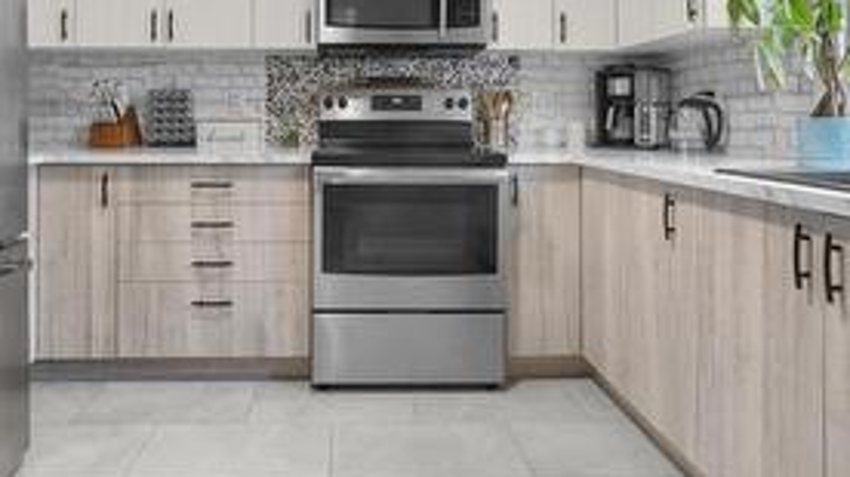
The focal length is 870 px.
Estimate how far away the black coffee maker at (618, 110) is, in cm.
404.3
